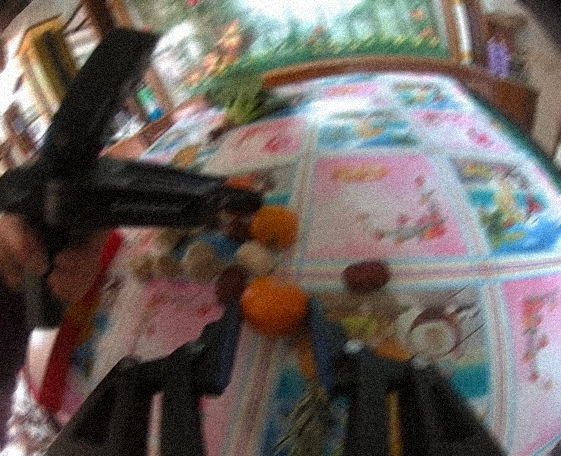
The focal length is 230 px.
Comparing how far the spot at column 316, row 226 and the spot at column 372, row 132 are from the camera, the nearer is the spot at column 316, row 226.
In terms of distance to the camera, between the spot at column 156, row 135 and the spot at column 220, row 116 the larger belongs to the spot at column 156, row 135.
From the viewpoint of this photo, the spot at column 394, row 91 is 13.2 inches away.
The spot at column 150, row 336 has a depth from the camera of 5.5 inches.
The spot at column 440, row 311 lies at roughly 3.9 inches from the camera.
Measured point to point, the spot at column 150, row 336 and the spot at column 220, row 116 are 19.3 inches apart.
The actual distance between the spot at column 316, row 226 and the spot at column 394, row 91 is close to 14.0 inches.
